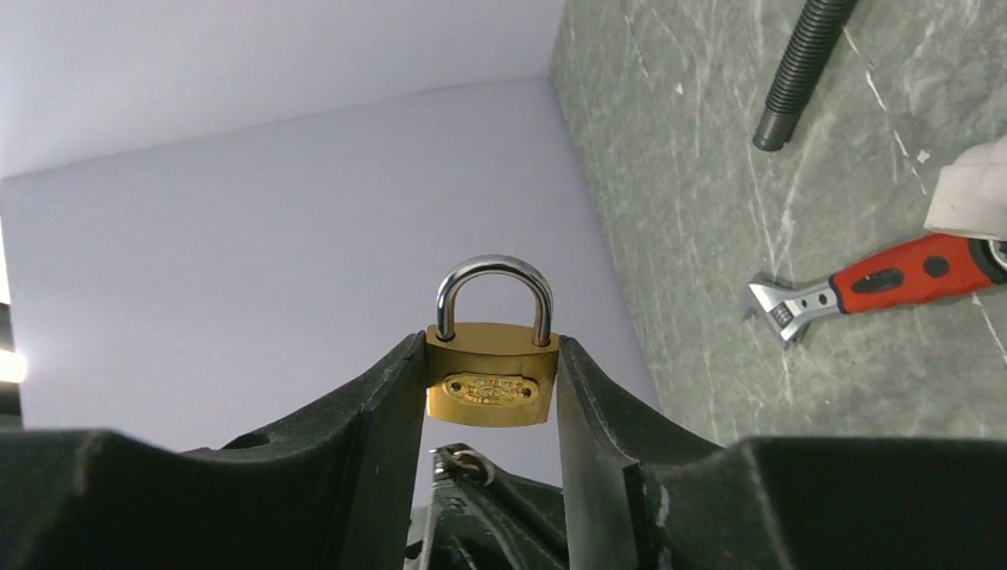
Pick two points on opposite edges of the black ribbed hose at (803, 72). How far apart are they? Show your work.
Real span: about 2.6 cm
Edges: (782, 62), (817, 79)
Span in pixels = sqrt((817 - 782)^2 + (79 - 62)^2) = 39 px
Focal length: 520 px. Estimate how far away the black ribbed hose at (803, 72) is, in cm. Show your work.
Distance = focal length * real span / span in pixels = 520 * 2.6 / 39 = 34.7 cm
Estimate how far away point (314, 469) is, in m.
0.059
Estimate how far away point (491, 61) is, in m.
0.834
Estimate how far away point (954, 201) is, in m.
0.240
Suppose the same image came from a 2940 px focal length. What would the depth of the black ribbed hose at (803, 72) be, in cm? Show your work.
Distance = focal length * real span / span in pixels = 2940 * 2.6 / 39 = 196.0 cm
